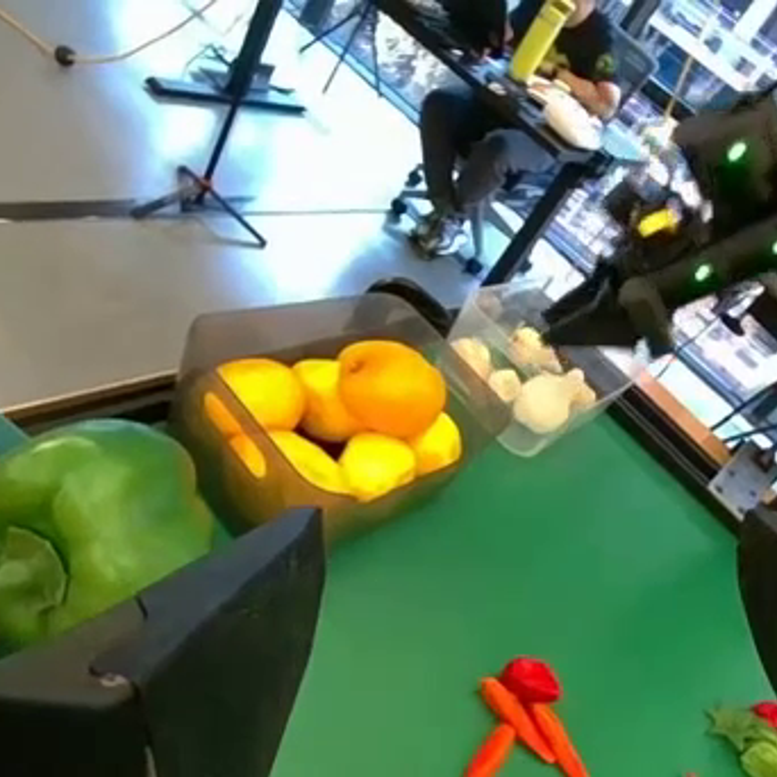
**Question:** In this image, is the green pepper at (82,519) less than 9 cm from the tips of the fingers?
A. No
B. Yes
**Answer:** A. No

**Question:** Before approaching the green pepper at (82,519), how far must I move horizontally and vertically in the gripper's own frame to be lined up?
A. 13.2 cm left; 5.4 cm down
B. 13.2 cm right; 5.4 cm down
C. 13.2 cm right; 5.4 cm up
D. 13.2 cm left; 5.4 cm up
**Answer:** A. 13.2 cm left; 5.4 cm down

